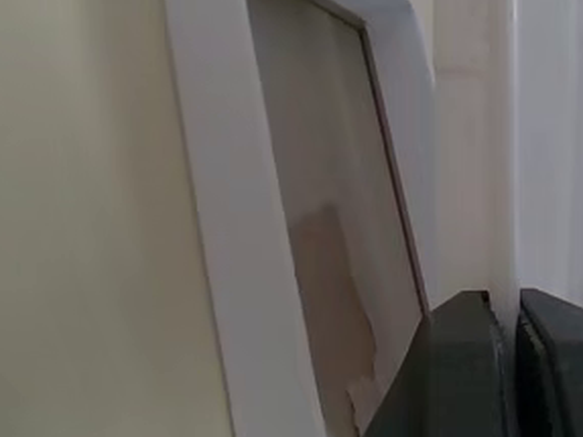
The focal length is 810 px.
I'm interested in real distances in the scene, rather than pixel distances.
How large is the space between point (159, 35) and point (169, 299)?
0.193ft

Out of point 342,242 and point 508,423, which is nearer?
point 508,423

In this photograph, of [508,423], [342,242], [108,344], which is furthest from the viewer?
[342,242]

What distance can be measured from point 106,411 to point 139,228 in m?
0.036

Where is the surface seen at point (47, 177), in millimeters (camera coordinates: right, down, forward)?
(-41, -7, 145)

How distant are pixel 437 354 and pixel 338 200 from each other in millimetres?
143

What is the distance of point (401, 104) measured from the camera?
256mm

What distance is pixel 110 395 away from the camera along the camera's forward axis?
0.140 m

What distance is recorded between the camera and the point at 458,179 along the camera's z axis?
0.316 ft

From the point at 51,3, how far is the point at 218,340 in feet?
0.233

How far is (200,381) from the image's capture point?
0.156m

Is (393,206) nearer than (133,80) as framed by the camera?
No

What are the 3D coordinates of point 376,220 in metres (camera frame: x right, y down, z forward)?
(0.025, 0.001, 0.229)

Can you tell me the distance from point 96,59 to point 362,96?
0.103 meters

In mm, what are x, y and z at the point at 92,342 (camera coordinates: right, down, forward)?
(-33, 21, 141)

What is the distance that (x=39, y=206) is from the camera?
14.2 cm

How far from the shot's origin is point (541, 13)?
0.103 m

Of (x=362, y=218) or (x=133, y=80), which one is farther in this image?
(x=362, y=218)

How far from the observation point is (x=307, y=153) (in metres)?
0.212

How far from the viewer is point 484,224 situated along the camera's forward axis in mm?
92

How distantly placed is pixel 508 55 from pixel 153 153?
9.1 centimetres

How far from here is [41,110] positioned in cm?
14.8

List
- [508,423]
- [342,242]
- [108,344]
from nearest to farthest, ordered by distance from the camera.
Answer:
[508,423]
[108,344]
[342,242]
